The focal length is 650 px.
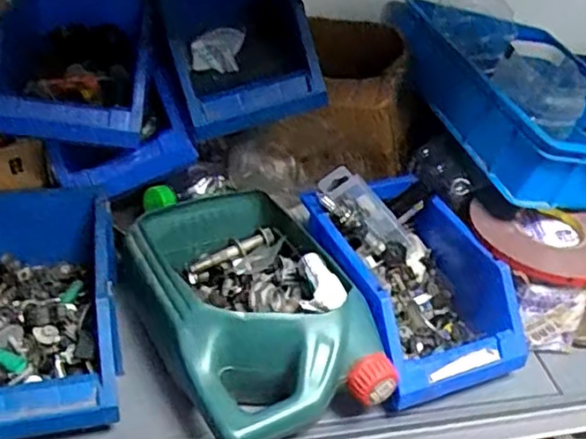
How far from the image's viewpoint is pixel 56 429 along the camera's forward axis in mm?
583

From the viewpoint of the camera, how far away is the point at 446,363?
2.068ft

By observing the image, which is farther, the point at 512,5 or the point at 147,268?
the point at 512,5

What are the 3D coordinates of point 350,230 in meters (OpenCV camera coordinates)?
(0.062, 0.012, 0.707)

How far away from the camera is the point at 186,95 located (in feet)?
2.121

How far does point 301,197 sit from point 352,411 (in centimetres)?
23.8

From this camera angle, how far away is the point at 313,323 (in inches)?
22.87

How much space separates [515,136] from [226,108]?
31.4 cm

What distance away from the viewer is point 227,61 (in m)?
0.780

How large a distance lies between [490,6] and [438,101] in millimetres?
326

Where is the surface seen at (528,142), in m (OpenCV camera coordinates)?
(0.248, -0.081, 0.678)

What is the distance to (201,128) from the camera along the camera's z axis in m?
0.706

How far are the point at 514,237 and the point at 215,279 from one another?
1.089 ft

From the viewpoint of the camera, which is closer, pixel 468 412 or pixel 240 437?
pixel 240 437

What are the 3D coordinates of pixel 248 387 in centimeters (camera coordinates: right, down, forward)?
(-4.0, 15.4, 60.3)

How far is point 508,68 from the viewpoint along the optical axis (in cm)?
79.8

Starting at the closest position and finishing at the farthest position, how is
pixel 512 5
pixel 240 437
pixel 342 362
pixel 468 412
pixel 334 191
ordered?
1. pixel 240 437
2. pixel 342 362
3. pixel 468 412
4. pixel 334 191
5. pixel 512 5

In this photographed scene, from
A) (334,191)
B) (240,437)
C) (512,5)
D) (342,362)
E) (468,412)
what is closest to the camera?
(240,437)

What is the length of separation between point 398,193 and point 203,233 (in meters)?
0.238

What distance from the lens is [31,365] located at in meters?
0.604

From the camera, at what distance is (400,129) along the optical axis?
0.803m

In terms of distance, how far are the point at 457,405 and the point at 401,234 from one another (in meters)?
0.201

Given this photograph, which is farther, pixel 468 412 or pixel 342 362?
pixel 468 412
